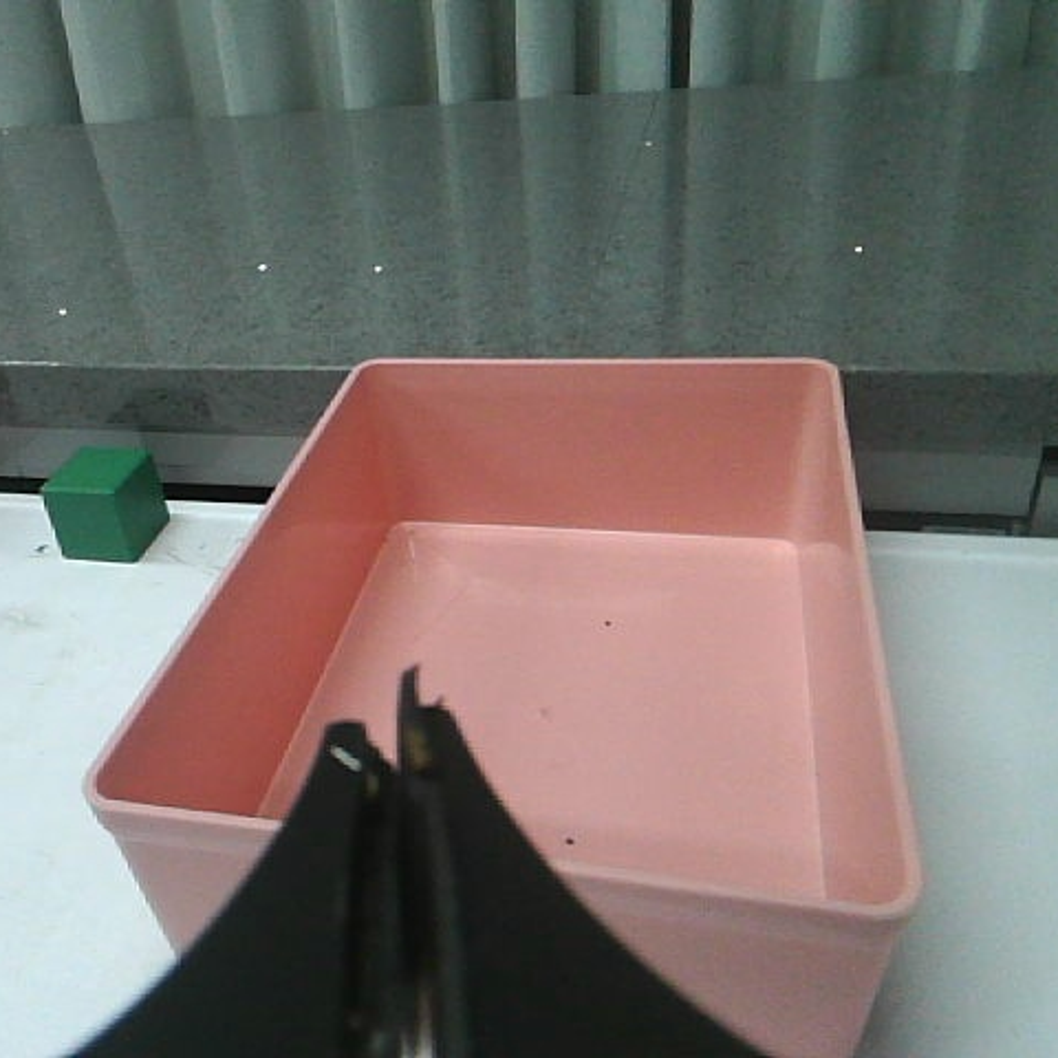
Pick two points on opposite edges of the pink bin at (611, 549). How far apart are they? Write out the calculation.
Actual size ≈ 23.9 cm
Edges: (209, 600), (892, 725)
Apparent size = √((892 - 209)² + (725 - 600)²) = 694 px
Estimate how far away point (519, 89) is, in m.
1.119
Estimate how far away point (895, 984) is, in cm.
36.5
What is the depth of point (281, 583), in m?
0.475
